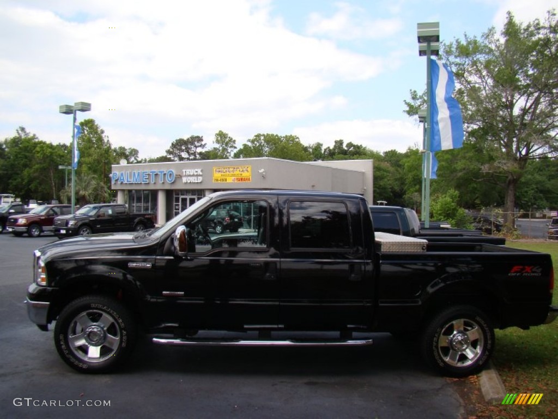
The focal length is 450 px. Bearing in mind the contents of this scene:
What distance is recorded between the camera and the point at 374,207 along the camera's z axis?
10172mm

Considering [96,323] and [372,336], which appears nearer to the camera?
[96,323]

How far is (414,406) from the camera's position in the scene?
4188mm

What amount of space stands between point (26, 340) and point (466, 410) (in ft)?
17.5

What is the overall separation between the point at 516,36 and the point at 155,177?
2990 centimetres

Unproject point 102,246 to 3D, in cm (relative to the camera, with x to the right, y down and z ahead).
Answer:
(-190, 40, 481)

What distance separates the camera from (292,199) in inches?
194

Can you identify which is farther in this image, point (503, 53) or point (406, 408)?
point (503, 53)

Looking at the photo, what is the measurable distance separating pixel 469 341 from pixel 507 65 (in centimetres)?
3397

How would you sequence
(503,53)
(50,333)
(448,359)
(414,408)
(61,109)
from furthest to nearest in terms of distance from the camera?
(503,53) > (61,109) > (50,333) > (448,359) > (414,408)

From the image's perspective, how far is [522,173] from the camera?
34156 millimetres

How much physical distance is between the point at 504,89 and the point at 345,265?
3354 cm

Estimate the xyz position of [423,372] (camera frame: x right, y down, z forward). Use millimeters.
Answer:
(1652, 1858, 5109)

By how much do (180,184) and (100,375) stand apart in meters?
31.8

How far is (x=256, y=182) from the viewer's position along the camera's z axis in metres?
31.4

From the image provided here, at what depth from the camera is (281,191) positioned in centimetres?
496

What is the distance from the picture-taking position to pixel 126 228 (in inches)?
940

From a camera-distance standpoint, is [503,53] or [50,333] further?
[503,53]

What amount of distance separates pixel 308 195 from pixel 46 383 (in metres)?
3.29

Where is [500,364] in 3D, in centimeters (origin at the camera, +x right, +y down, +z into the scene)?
(263, 183, 531)

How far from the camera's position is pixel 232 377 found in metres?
4.76

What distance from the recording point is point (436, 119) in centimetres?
1191

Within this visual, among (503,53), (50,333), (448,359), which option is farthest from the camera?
(503,53)
